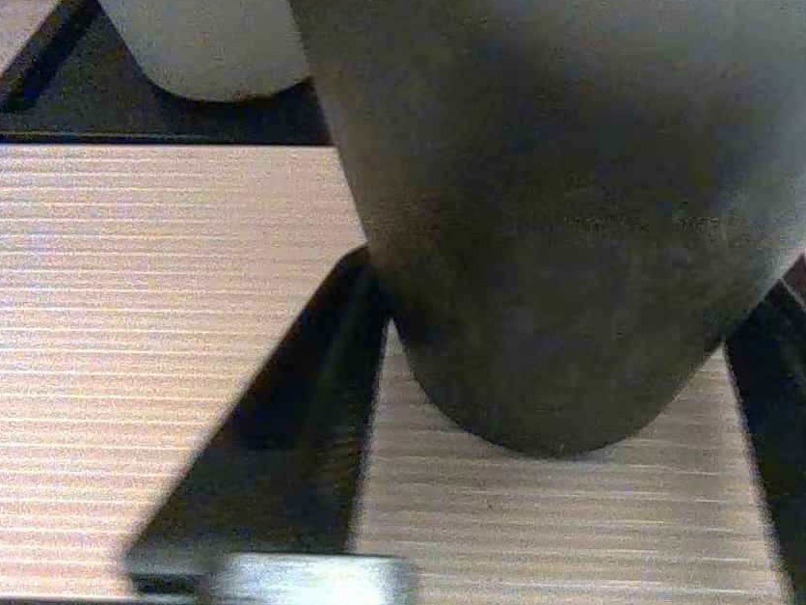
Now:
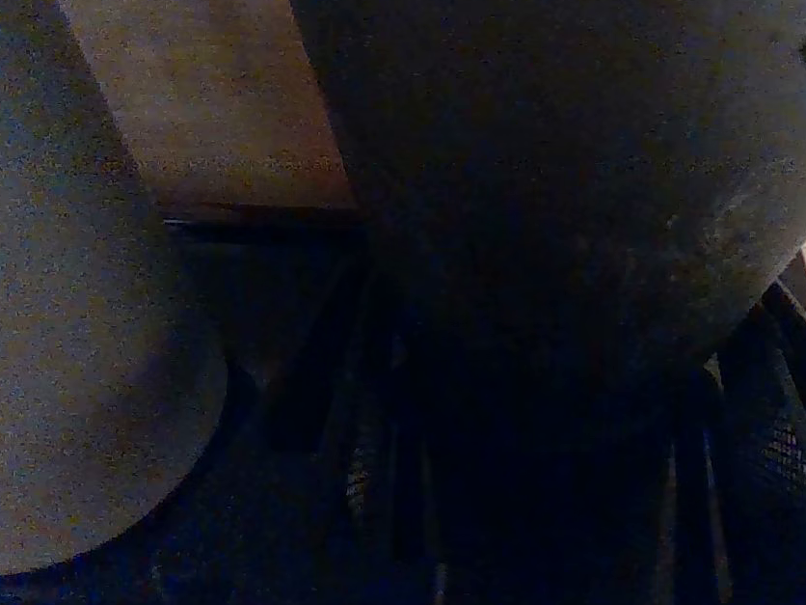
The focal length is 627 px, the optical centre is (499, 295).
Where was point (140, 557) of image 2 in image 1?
[277, 116]
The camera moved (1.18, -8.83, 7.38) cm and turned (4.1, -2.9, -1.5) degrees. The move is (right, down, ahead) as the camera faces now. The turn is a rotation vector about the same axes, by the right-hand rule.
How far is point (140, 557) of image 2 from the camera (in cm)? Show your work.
Match in image 1: (277, 116)
Lens distortion: small
With the camera's turn undone = (277, 116) rotated by (-4.1, 2.9, 1.5) degrees = (320, 161)
Parallax in y = 161 − 557 = -396 px
Pixels from centre = 161 − 295 = -134 px
Depth = (focal length × move down − pixels from centre × move ahead) / parallax = (627 × (-8.83) − (-134) × 7.38) / (-396) = (-5536.41 − (-988.92)) / (-396) = -4547.49 / (-396) = 11.5 cm
